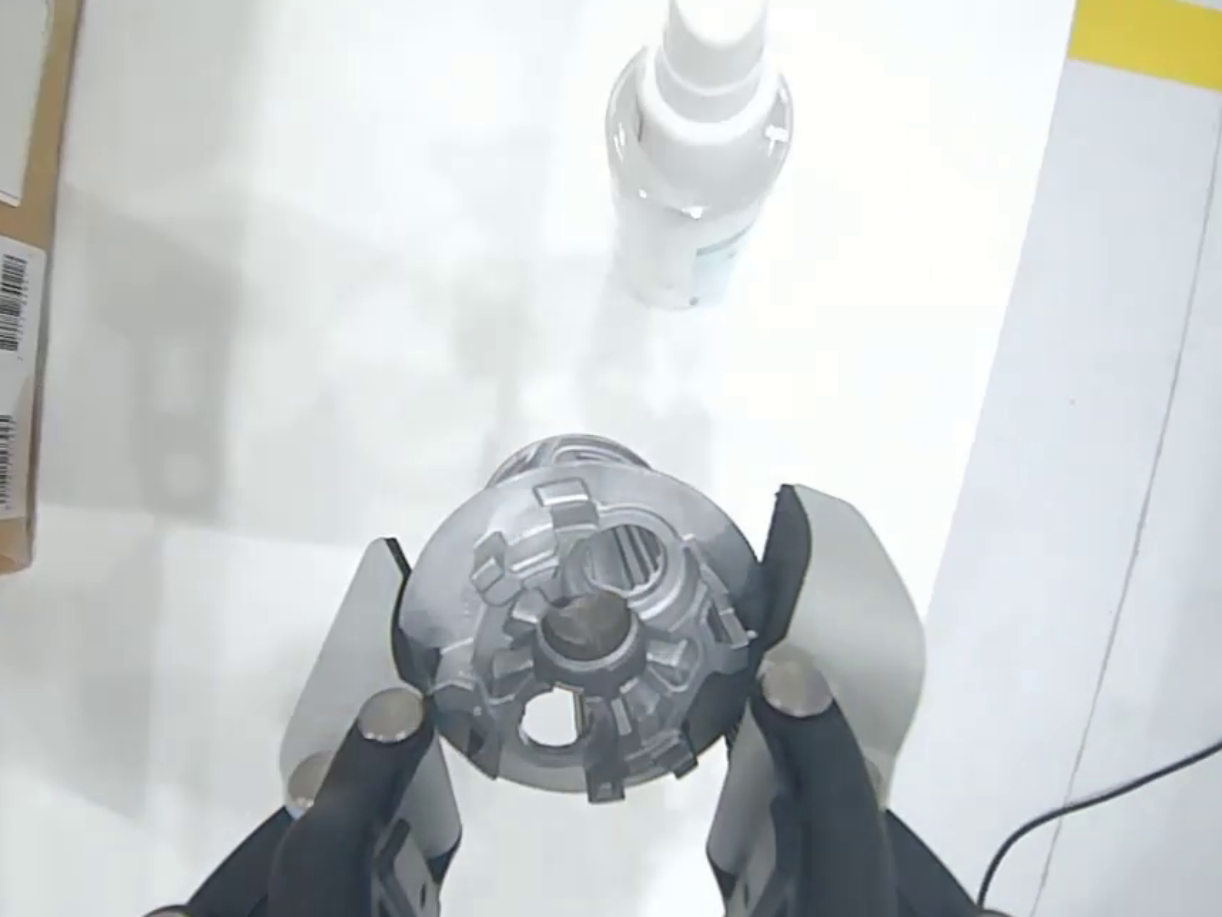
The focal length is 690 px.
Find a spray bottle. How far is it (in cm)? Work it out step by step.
Location: (697, 173)
Edge pixels: (609, 95), (777, 178)
Size in pixels = √((777 - 609)² + (178 - 95)²) = 187 px
Real size ≈ 3.8 cm
Depth = focal length · real size / size in pixels = 690 · 3.8 / 187 = 14.0 cm
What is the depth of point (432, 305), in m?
0.240
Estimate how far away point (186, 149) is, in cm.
23.6
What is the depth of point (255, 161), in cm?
23.6
